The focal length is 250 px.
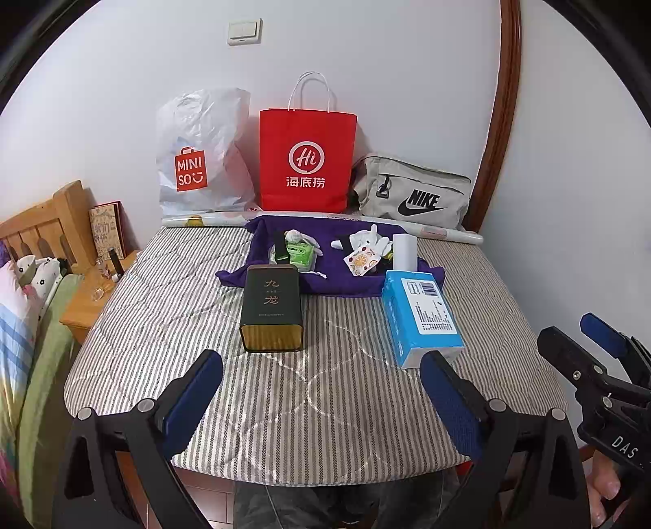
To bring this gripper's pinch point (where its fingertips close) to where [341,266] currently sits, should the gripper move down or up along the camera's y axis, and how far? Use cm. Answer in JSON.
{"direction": "up", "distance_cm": 6.6}

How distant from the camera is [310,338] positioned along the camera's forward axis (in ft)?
1.19

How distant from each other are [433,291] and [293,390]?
0.857 ft

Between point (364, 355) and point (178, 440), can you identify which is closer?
point (178, 440)

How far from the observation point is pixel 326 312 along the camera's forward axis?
0.41m

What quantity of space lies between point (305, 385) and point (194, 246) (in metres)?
0.39

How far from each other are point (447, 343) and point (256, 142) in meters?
0.62

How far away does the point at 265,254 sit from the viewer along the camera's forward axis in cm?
48.2

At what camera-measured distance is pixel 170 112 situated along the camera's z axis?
0.40 metres

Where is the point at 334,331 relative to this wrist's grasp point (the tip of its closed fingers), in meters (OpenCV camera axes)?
(0.019, 0.039, 0.245)

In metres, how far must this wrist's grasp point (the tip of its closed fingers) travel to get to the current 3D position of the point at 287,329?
0.18

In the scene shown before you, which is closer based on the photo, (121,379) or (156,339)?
(121,379)

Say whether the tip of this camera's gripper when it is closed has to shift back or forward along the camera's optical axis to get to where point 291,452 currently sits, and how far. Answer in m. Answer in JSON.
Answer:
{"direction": "forward", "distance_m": 0.105}

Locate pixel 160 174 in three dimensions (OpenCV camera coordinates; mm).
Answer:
(-406, -274, 491)

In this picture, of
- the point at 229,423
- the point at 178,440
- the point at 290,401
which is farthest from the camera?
the point at 290,401

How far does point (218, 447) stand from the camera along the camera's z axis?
0.23m

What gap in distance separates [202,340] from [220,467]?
0.611 ft

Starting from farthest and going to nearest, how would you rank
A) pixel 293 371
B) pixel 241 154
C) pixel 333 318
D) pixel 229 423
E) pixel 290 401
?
pixel 241 154
pixel 333 318
pixel 293 371
pixel 290 401
pixel 229 423

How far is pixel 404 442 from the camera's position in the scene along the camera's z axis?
0.25 metres

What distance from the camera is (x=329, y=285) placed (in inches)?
16.09

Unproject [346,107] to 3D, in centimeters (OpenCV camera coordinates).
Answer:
(6.7, -48.1, 56.0)

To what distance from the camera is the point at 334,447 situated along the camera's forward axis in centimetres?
24.5

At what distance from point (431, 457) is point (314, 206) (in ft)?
1.96

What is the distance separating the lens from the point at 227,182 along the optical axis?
52.0 centimetres

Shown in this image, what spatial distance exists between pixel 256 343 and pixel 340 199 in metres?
0.45

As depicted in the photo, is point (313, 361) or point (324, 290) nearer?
point (313, 361)

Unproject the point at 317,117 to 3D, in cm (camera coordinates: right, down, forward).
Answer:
(-1.0, -37.8, 48.2)
